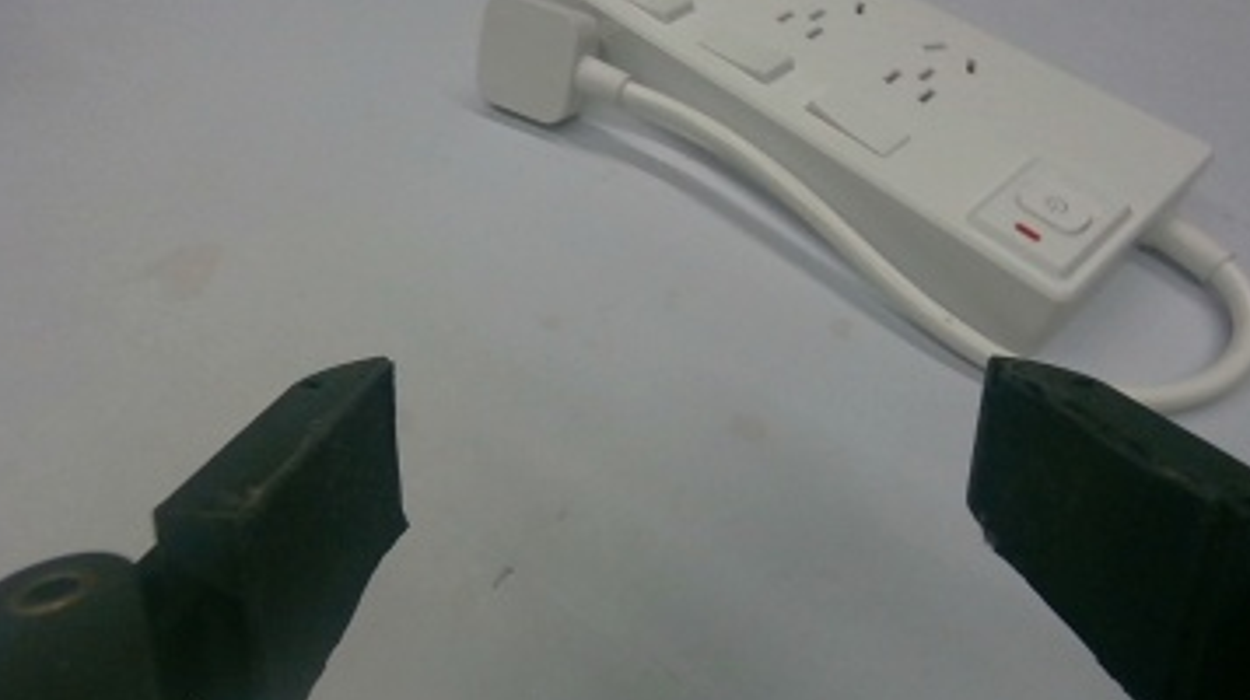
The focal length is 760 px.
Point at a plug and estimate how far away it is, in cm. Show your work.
Position in the image: (537, 29)
Edge pixels: (516, 112), (549, 1)
Apparent span = sqrt((549 - 516)**2 + (112 - 1)**2) = 116 px
True span ~ 3.6 cm
Distance from the camera = focal length * true span / apparent span = 760 * 3.6 / 116 = 23.6 cm
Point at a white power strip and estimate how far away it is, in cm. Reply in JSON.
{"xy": [940, 148], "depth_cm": 21.3}
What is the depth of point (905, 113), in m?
0.222
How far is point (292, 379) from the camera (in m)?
0.198
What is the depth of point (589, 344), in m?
0.205
